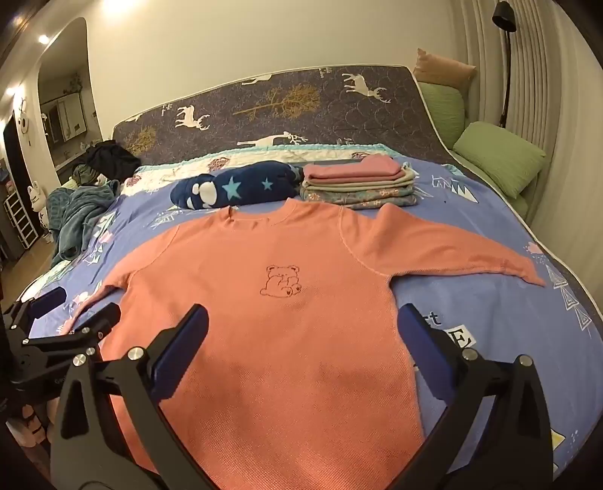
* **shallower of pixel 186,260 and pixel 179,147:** Pixel 186,260.
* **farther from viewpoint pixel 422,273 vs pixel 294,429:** Pixel 422,273.
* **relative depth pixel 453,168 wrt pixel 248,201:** 16.7 centimeters.
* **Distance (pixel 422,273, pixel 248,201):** 39.6 centimeters.
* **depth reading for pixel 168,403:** 15.5 centimeters.
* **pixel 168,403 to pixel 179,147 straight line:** 120.2 centimeters.
